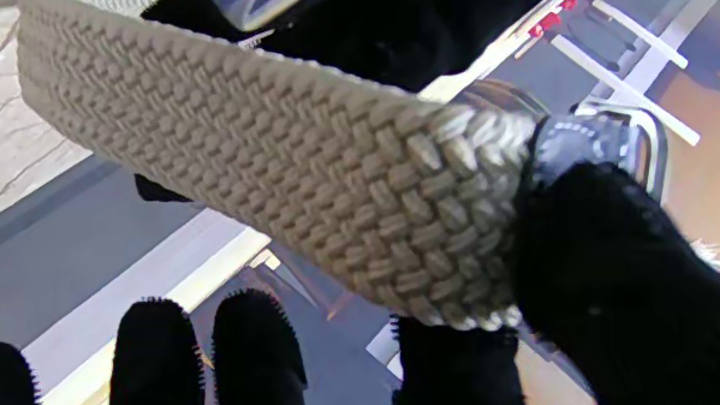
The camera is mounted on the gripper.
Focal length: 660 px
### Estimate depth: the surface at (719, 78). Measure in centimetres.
about 81.7 centimetres

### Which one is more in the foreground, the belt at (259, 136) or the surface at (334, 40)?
the belt at (259, 136)

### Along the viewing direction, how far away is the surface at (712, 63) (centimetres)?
about 83.1 centimetres

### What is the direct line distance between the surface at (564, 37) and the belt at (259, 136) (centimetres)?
about 71.5 centimetres

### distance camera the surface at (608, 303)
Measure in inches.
about 3.0 inches

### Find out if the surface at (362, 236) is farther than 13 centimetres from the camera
no

